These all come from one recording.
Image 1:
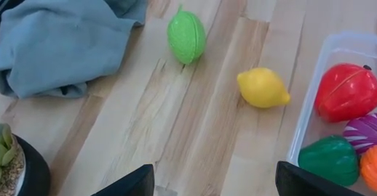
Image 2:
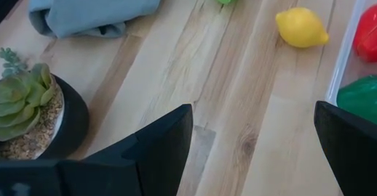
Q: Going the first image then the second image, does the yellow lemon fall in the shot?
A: No
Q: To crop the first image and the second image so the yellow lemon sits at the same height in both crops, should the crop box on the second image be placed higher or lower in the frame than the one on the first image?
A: Higher
